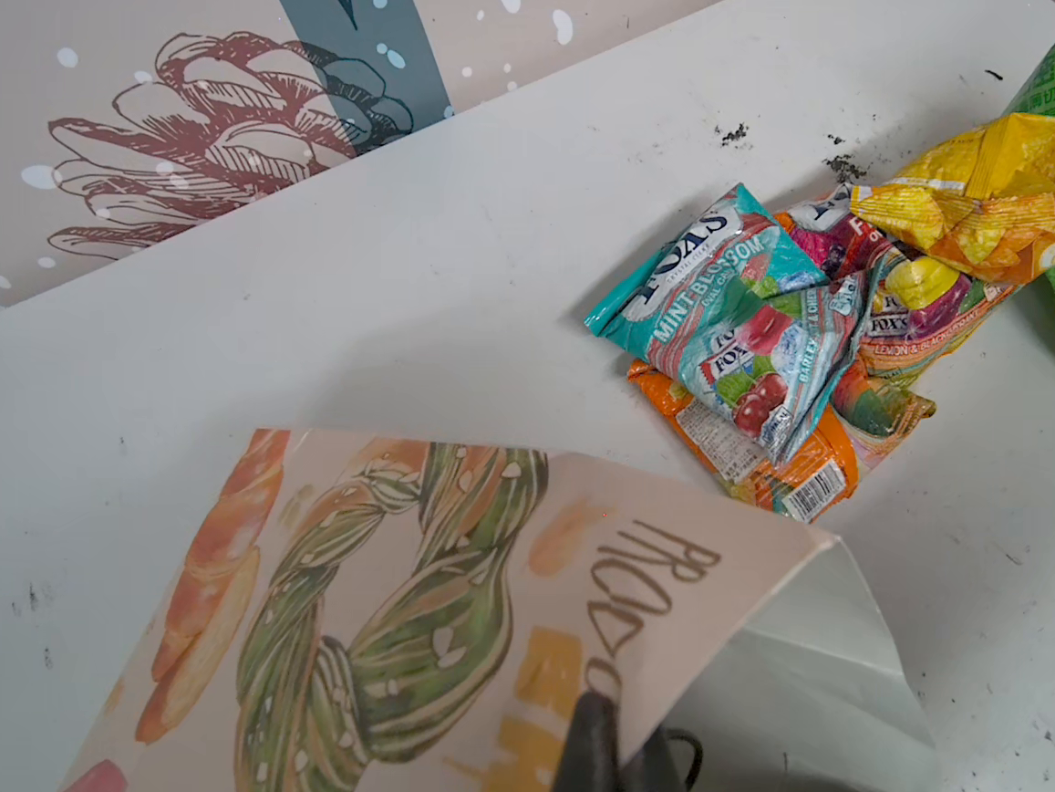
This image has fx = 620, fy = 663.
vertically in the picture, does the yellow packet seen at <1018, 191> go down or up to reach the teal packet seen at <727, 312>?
down
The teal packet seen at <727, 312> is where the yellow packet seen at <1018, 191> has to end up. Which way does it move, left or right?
left
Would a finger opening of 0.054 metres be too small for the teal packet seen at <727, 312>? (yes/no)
yes
